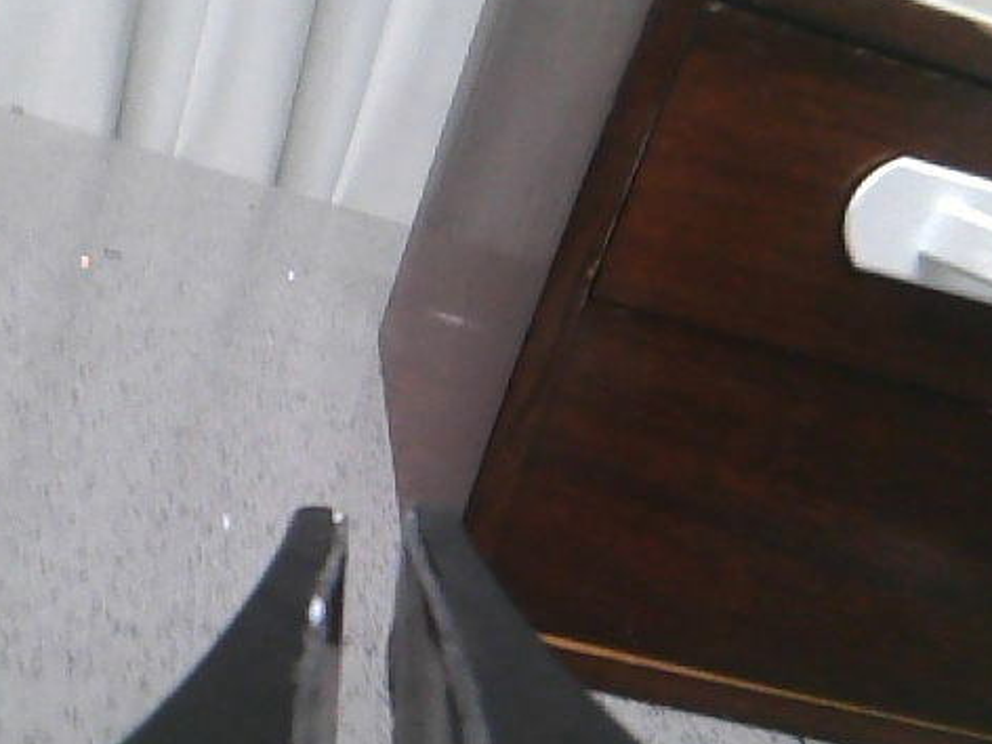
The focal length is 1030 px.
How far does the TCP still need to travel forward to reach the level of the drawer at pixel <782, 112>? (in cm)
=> 16.4 cm
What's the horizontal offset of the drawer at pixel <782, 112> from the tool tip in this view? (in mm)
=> 105 mm right
